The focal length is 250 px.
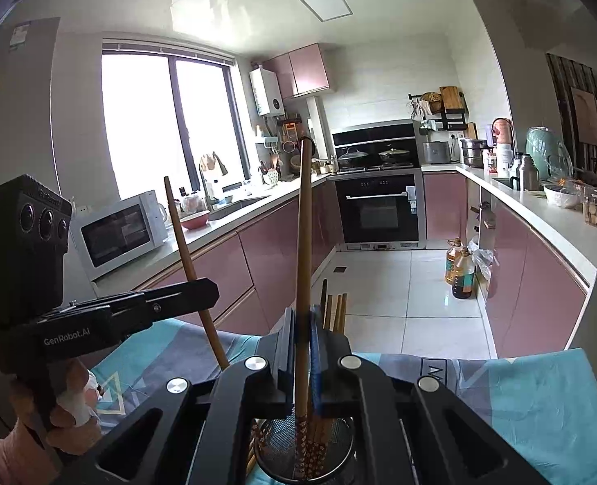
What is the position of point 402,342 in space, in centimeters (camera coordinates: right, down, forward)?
(59.9, 56.7, 127.1)

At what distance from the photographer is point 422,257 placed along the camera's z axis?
211.8 centimetres

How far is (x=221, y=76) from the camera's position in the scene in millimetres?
2084

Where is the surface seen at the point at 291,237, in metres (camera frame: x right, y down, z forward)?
(-0.052, -0.035, 1.784)

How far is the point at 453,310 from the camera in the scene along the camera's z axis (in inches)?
54.33

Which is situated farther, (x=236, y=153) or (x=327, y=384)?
(x=236, y=153)

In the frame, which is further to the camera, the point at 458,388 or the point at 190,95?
the point at 190,95

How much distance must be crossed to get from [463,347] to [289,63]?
301.3cm

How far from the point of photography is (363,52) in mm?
2140

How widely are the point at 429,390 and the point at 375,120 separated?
285.5 centimetres

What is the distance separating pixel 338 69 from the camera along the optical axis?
2.340 m

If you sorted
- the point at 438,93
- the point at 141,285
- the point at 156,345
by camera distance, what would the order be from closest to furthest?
the point at 156,345
the point at 141,285
the point at 438,93

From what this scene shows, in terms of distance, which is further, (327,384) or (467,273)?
(467,273)

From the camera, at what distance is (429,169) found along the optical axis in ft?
6.320

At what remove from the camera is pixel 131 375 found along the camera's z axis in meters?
0.375

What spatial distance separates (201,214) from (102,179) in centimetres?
67.3

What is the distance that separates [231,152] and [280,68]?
1.183 metres

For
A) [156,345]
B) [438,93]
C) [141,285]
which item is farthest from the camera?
[438,93]

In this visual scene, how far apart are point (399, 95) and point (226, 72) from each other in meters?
1.820

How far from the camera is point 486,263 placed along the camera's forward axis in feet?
3.992

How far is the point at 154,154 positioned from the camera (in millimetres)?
1515

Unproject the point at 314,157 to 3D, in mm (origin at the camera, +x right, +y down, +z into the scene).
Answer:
(189, -989, 2819)

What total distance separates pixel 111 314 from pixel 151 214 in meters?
1.050
